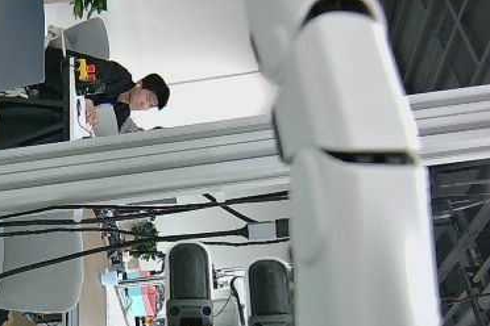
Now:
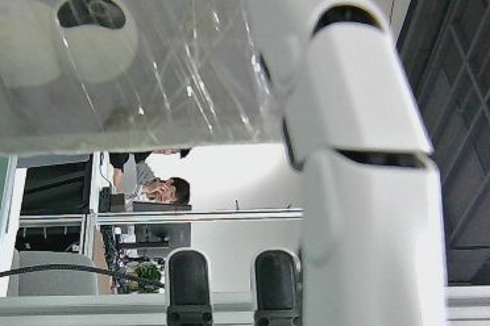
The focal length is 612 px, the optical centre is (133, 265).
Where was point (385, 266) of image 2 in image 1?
moved
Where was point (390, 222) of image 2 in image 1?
moved
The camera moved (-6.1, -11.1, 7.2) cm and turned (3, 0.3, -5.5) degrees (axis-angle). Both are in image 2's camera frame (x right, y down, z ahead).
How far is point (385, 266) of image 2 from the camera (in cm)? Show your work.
Same point in image 1: it moved, so can't triangulate
Depth by eye: about 8.8 cm
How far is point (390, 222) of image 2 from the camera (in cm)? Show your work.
Same point in image 1: it moved, so can't triangulate
Depth by eye: about 9.0 cm
